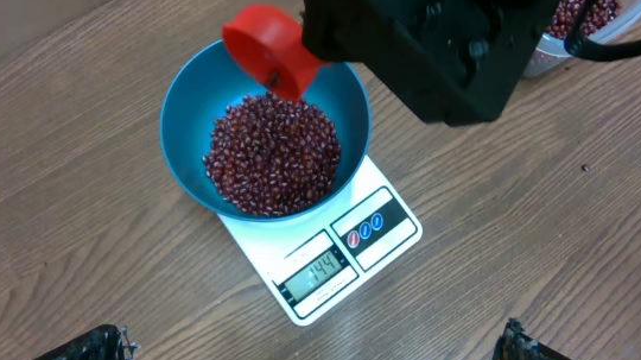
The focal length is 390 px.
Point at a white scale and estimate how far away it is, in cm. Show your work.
Position in the image: (318, 252)
Edge pixels: (260, 274), (388, 181)
Size in pixels = sqrt((388 - 260)**2 + (274 - 181)**2) = 158 px
Actual size ~ 15.1 cm
Depth = focal length * actual size / size in pixels = 390 * 15.1 / 158 = 37.3 cm
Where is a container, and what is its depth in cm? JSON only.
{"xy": [551, 55], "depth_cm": 36.6}
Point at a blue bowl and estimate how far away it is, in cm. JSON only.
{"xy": [210, 86], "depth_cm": 34.5}
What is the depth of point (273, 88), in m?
0.265
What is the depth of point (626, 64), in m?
0.438
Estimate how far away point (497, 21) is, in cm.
9.8
